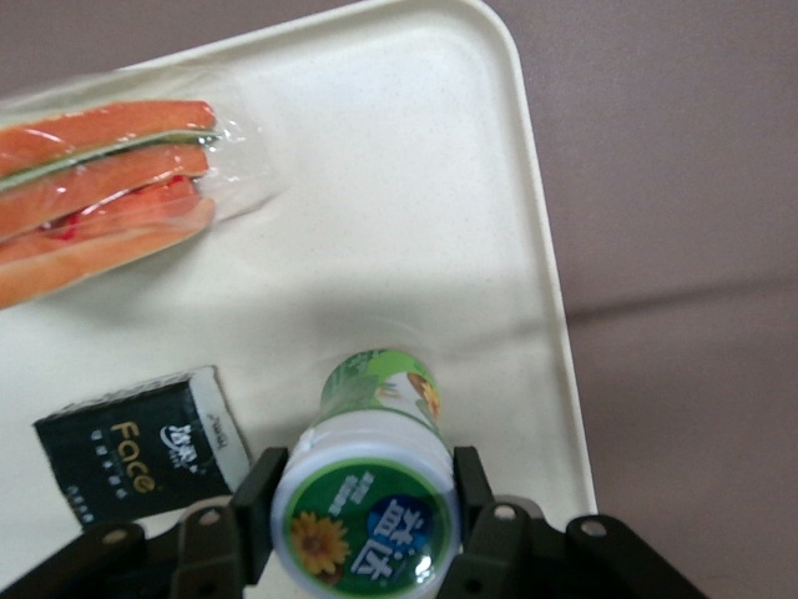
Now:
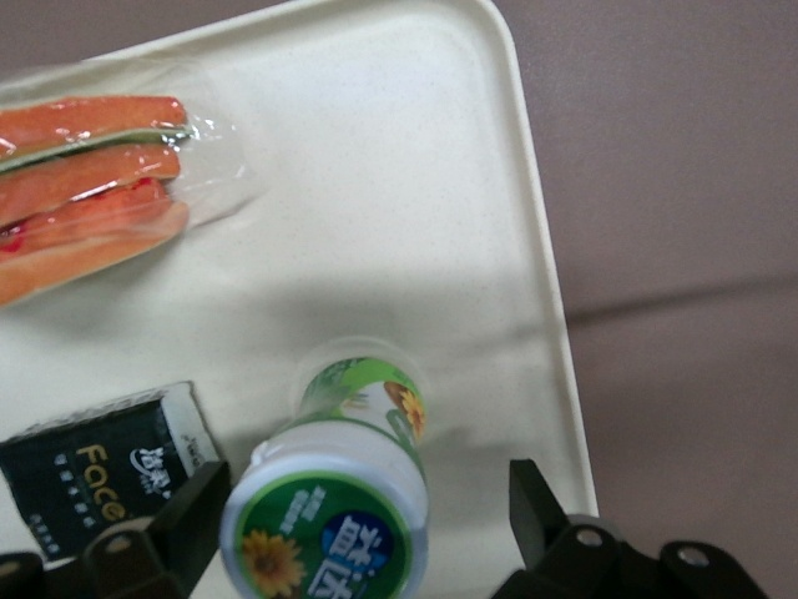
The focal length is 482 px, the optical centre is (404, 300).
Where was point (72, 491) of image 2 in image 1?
[107, 464]
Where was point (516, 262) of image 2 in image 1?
[519, 257]
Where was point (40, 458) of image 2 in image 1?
[78, 434]
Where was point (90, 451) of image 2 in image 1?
[124, 427]
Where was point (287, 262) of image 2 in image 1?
[306, 255]
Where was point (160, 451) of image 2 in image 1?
[188, 428]
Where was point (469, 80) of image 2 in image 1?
[477, 87]
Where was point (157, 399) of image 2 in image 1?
[185, 381]
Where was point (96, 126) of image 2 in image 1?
[138, 128]
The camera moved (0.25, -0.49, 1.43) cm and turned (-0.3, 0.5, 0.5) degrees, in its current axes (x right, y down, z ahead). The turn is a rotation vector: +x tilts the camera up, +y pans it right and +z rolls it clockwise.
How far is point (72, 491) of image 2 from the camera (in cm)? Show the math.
Same point in image 1: (107, 464)
Lens distortion: small
Corrected for the turn = (107, 464) rotated by (0.3, -0.5, -0.5) degrees = (103, 465)
Parallax in x = 103 - 72 = 31 px
Pixels from centre = 103 - 404 = -301 px
Depth = (focal length * move right - pixels from centre * move ahead) / parallax = (482 * 0.25 - (-301) * 1.43) / 31 = (120.5 - (-430.43)) / 31 = 550.93 / 31 = 17.8 cm
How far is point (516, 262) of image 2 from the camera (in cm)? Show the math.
Same point in image 1: (519, 257)
Lens distortion: small
Corrected for the turn = (519, 257) rotated by (0.3, -0.5, -0.5) degrees = (514, 254)
Parallax in y = 254 - 262 = -8 px, too small to triangulate
Depth ~ 18.7 cm
